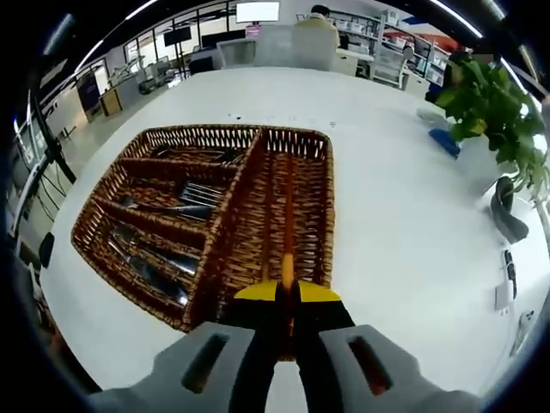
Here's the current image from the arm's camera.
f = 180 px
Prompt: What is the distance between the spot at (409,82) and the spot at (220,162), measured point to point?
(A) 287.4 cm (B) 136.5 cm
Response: (A) 287.4 cm

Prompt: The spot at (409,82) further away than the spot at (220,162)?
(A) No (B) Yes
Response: (B) Yes

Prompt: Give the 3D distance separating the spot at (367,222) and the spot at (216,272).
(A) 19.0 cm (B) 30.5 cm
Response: (A) 19.0 cm

